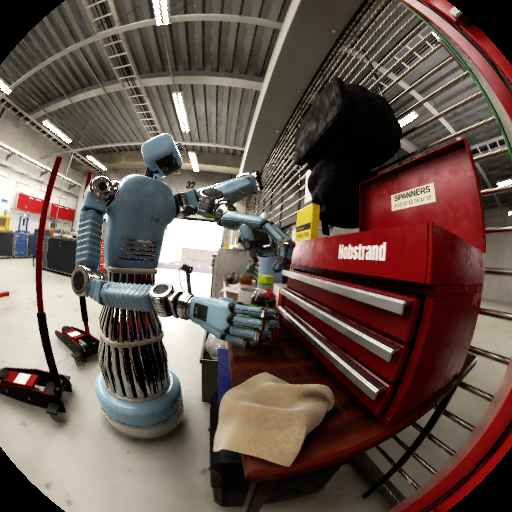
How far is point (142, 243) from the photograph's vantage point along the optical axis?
63.5 centimetres

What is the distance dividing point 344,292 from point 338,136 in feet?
1.974

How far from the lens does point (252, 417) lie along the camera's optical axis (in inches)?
6.34

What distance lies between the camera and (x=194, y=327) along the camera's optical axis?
2.094 m

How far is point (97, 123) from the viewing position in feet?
12.032

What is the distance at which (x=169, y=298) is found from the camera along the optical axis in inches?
15.79

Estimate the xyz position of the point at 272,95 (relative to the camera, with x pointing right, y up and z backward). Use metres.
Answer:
(0.193, 1.873, -1.692)

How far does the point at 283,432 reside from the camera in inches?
5.36

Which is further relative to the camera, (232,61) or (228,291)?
(232,61)

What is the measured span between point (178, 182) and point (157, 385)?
8.137 meters

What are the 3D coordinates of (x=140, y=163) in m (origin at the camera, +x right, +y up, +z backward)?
(-4.540, 3.636, -6.008)

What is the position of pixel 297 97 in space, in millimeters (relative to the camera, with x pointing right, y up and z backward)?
(483, 1843, -1668)

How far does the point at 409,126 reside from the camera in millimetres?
2983

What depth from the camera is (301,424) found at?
138 mm

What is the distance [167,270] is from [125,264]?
719.4 centimetres

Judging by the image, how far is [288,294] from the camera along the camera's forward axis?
0.451m

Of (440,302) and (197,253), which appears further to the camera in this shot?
(197,253)

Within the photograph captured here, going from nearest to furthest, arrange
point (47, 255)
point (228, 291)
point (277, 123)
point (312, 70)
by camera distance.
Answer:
1. point (228, 291)
2. point (312, 70)
3. point (277, 123)
4. point (47, 255)

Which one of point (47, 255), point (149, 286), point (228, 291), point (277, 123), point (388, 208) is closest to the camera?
point (149, 286)

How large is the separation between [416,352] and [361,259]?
0.142m

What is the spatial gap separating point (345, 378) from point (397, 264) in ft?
0.576

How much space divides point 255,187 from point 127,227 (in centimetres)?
48.8

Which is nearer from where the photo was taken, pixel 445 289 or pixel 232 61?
pixel 445 289
